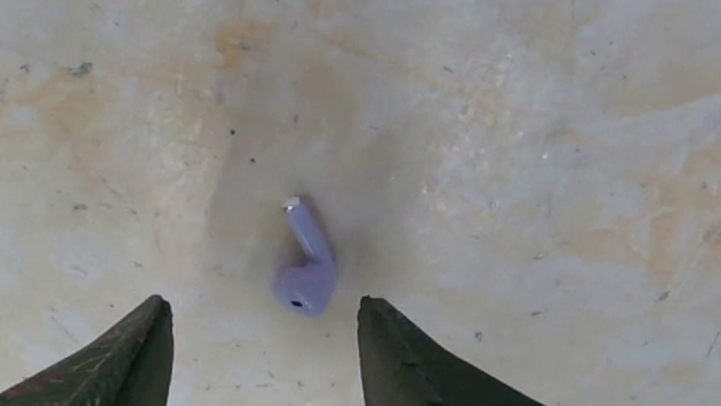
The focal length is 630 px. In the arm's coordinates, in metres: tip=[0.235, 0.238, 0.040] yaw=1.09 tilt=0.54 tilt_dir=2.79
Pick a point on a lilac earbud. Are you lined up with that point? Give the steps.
Lilac earbud: pixel (304, 287)
Going straight down, the gripper lands at: (278, 260)
Gap right in the picture ≈ 0.007 m
Gap up in the picture ≈ -0.007 m
Picture right, in the arm's axes = (cos(yaw), sin(yaw)) = (cos(1.09), sin(1.09)) = (0.462, 0.887)
Picture up, in the arm's axes = (-sin(yaw), cos(yaw)) = (-0.887, 0.462)
Move = gap right * picture right + gap up * picture up = 0.007 * (0.462, 0.887) + (-0.007) * (-0.887, 0.462) = (0.009, 0.003) m
Target = tip + move = (0.235, 0.238) + (0.009, 0.003) = (0.244, 0.241) m
Distance to move = sqrt(0.009^2 + 0.003^2) = 0.009 m
Lined up (within 0.02 m)? 0.009 < 0.02, so yes
